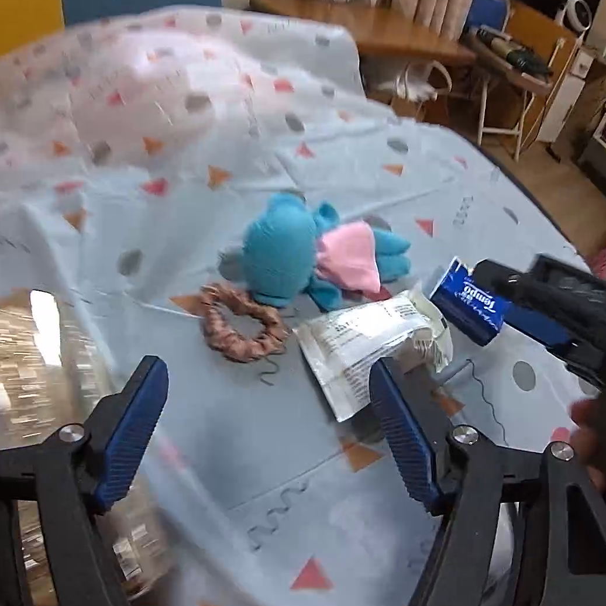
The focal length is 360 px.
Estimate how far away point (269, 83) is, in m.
0.466
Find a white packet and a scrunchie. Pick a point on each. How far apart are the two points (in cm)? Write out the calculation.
White packet: pixel (340, 343), depth: about 26.1 cm
Scrunchie: pixel (220, 335), depth: about 26.5 cm
Offset in the image plane: about 9.0 cm
Depth offset = 26.5 - 26.1 = 0.4 cm
Straight-line distance = sqrt(offset in the image plane^2 + depth offset^2) = sqrt(9.0^2 + 0.4^2) = 9.0 cm
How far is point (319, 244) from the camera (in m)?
0.289
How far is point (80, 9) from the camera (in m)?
0.567
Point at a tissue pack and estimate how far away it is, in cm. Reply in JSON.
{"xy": [470, 309], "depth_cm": 28.2}
